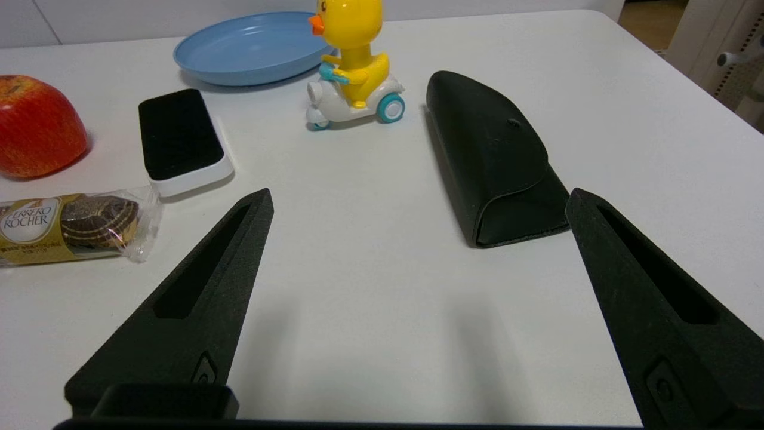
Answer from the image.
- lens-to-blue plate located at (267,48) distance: 49.8 cm
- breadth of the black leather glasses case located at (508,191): 6.4 cm
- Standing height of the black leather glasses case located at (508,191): 4.1 cm
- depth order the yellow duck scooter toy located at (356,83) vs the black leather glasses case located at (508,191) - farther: The yellow duck scooter toy
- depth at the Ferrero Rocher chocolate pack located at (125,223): 24.9 cm
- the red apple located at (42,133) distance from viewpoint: 31.1 cm
